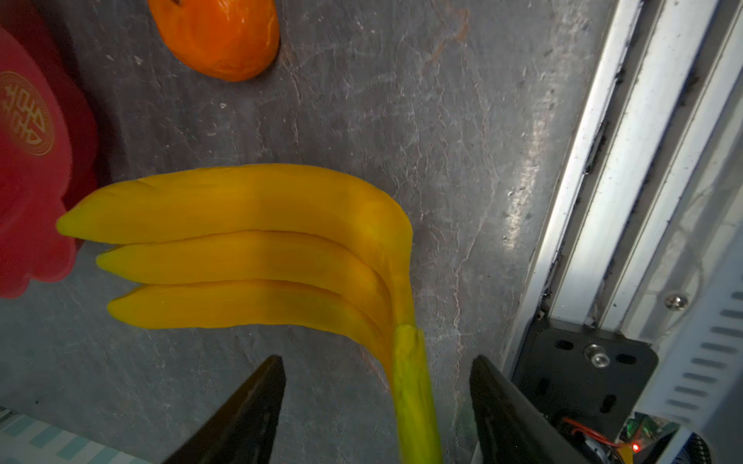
How much should the claw move across and up or down to aim at the yellow-green oblong fruit seen at (246, 255)? I need it in centimetres. A rough figure will do.
left by 8, then up by 0
Could you estimate how far the small orange seen at (220, 36) is from the fingertips of the gripper? I need it in centimetres. A rough figure will do. Just the number.
16
How far off is the yellow-green oblong fruit seen at (246, 255) from whoever took this picture? I need it in centimetres. A rough figure will do. Just the number.
16
